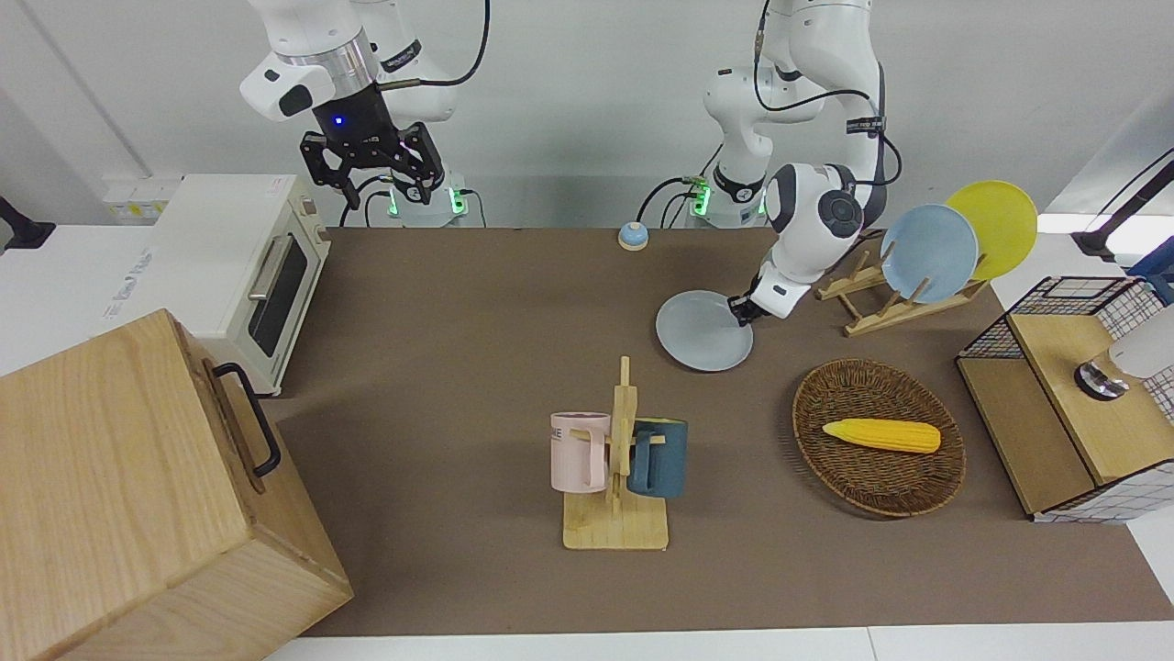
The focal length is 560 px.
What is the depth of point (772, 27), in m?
1.037
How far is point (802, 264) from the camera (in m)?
0.845
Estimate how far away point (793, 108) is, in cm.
116.0
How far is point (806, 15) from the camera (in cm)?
80.5
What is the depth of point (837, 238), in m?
0.786
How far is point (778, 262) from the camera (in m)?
0.883
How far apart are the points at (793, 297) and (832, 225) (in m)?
0.146
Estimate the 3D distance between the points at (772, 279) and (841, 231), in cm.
14.0
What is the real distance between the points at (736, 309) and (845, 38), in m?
0.444
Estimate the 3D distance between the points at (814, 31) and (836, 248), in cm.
31.0
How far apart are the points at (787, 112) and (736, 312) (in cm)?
46.8
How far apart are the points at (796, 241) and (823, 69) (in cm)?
25.6
